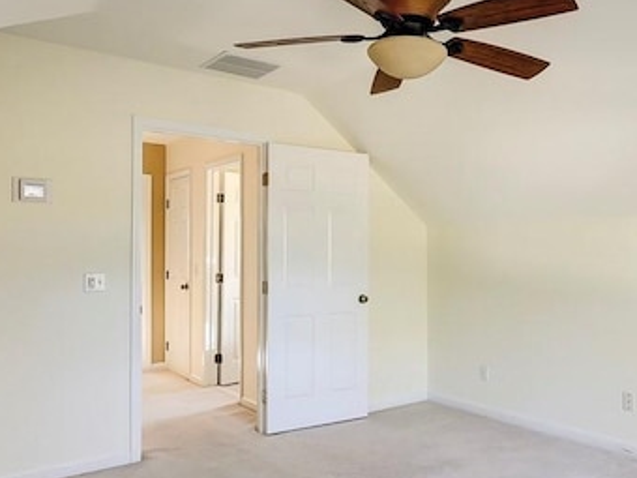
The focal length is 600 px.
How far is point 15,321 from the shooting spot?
3.68 m

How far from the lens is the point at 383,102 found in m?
4.17

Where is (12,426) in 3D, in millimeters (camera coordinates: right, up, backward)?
(-1691, -1063, -3640)

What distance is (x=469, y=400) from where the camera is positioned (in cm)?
488

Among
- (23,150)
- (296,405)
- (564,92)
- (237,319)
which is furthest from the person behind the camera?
(237,319)

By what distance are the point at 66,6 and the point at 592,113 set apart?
2.68 meters

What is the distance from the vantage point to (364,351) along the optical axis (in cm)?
482

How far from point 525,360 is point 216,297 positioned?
319 centimetres

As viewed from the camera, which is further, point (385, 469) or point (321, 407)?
point (321, 407)

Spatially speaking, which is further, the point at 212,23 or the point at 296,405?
the point at 296,405

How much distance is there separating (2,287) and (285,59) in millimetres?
2090

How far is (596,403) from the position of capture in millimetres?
3834

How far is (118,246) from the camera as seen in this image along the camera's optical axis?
3998 millimetres

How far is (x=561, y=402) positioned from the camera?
4.08m

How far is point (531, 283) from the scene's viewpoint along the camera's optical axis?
172 inches

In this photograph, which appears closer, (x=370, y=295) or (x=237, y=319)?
(x=370, y=295)

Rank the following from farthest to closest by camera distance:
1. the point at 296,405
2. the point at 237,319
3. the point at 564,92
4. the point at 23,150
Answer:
the point at 237,319
the point at 296,405
the point at 23,150
the point at 564,92

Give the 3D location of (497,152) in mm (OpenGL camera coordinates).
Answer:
(1219, 584, -3935)

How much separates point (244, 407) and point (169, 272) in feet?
7.71

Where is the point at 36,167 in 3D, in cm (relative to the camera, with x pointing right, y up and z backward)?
(-159, 40, -377)

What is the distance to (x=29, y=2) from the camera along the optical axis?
8.94 feet

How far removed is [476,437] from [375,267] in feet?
5.45

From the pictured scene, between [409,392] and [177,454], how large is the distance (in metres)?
2.07
